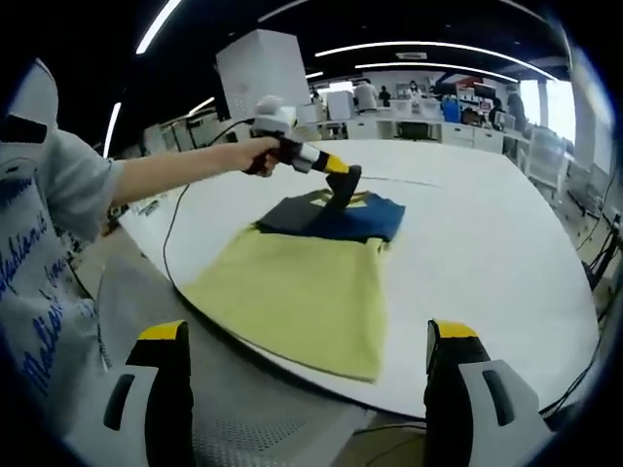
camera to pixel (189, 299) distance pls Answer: 13.2 in.
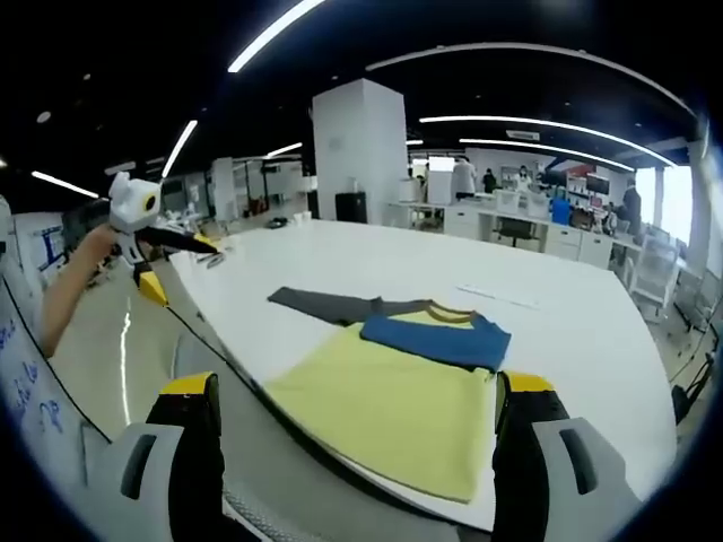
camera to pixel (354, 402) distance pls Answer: 13.3 in.
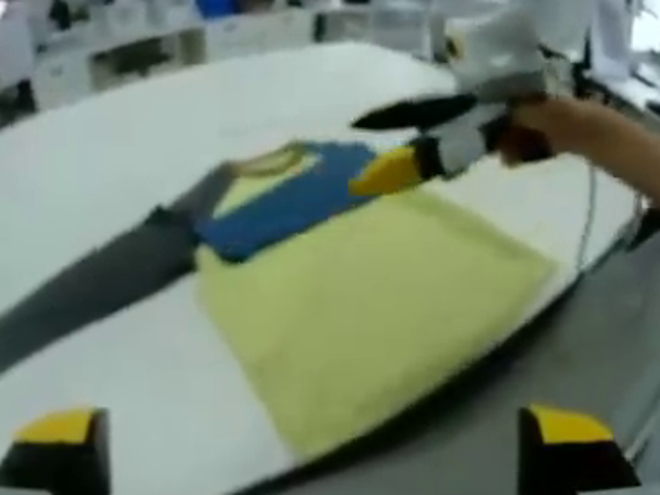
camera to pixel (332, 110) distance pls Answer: 30.0 in.
